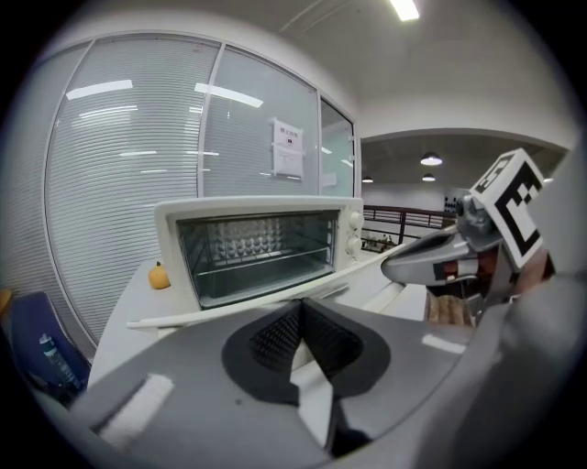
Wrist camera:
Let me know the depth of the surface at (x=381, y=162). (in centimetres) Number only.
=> 488.4
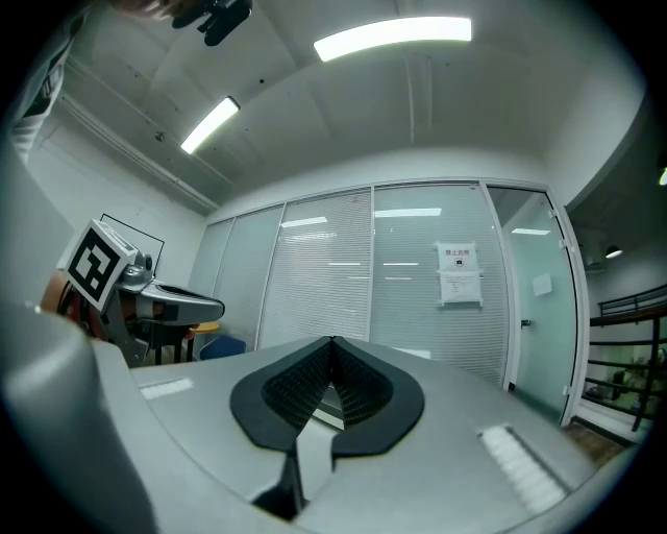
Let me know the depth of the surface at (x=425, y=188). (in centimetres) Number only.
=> 127.0
